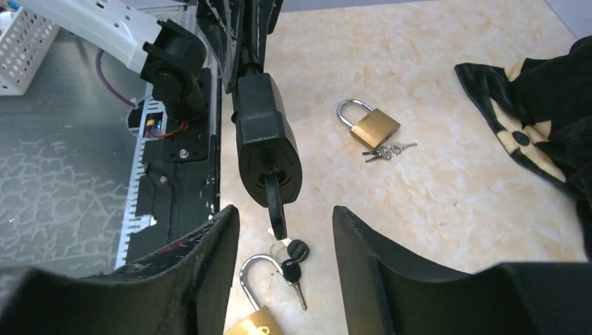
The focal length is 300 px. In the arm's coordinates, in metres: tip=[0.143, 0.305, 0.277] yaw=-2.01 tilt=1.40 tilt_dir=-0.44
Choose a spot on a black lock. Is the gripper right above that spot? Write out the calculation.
Black lock: at (270, 167)
Where the gripper would land: (288, 211)
Gap right in the picture ≈ -0.008 m
Gap up in the picture ≈ 0.012 m
Picture right, in the arm's axes = (cos(yaw), sin(yaw)) = (cos(-2.01), sin(-2.01)) = (-0.425, -0.905)
Picture up, in the arm's axes = (-sin(yaw), cos(yaw)) = (0.905, -0.425)
Move = gap right × picture right + gap up × picture up = -0.008 × (-0.425, -0.905) + 0.012 × (0.905, -0.425) = (0.014, 0.002) m
Goal = tip + move = (0.143, 0.305) + (0.014, 0.002) = (0.157, 0.307) m
Length of the move = √(0.014² + 0.002²) = 0.014 m
Lined up (within 0.02 m)? 0.014 < 0.02, so yes
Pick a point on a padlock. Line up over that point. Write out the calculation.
Padlock: at (377, 125)
Where the gripper would land: (288, 211)
Gap right in the picture ≈ 0.137 m
Gap up in the picture ≈ 0.244 m
Picture right, in the arm's axes = (cos(yaw), sin(yaw)) = (cos(-2.01), sin(-2.01)) = (-0.425, -0.905)
Picture up, in the arm's axes = (-sin(yaw), cos(yaw)) = (0.905, -0.425)
Move = gap right × picture right + gap up × picture up = 0.137 × (-0.425, -0.905) + 0.244 × (0.905, -0.425) = (0.163, -0.228) m
Goal = tip + move = (0.143, 0.305) + (0.163, -0.228) = (0.306, 0.077) m
Length of the move = √(0.163² + (-0.228)²) = 0.280 m
Lined up already (within 0.02 m)? 0.280 ≥ 0.02, so no
